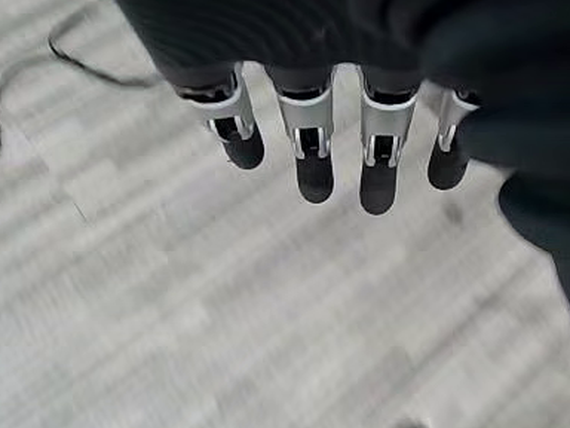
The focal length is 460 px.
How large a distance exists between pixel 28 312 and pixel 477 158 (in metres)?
0.73

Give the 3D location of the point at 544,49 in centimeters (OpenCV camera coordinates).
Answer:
(2.8, -1.8, 4.7)

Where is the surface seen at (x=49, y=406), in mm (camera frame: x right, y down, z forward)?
(-292, 245, 629)

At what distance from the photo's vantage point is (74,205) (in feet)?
2.50

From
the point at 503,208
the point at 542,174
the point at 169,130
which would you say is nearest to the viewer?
the point at 542,174

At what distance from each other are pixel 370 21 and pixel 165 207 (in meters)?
0.71

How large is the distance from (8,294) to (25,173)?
0.639 ft

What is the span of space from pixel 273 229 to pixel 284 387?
232 mm

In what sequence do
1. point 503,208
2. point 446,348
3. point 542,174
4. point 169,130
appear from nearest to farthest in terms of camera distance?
1. point 542,174
2. point 503,208
3. point 446,348
4. point 169,130

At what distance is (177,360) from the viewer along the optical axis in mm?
638

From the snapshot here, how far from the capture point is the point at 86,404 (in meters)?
0.62

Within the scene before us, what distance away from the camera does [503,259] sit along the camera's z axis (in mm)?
653

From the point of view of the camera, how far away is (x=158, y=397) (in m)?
0.62

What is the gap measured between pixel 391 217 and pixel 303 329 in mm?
218

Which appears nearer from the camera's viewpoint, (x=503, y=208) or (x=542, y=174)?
(x=542, y=174)

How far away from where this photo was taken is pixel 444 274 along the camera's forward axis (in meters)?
0.65

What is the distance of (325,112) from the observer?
5.91 inches

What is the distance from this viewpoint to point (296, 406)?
59.1 cm

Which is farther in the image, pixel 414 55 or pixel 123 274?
pixel 123 274

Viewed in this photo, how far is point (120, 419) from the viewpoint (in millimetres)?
612

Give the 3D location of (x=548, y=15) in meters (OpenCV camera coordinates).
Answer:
(0.026, -0.020, 0.044)

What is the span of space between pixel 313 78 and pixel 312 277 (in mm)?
568

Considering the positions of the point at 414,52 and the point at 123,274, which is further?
the point at 123,274
